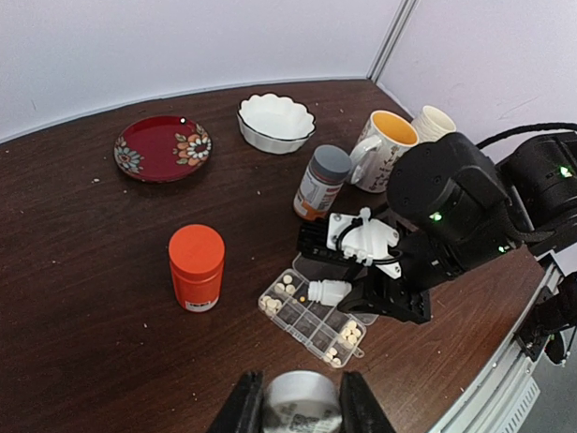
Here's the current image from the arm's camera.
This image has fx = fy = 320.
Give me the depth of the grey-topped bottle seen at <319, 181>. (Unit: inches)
15.8in

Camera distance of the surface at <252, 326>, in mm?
351mm

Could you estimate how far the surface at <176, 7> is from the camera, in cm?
45.6cm

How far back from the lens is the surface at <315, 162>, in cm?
39.0cm

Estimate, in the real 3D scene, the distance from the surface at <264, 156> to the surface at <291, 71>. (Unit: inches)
12.8in

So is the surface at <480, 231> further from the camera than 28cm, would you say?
no

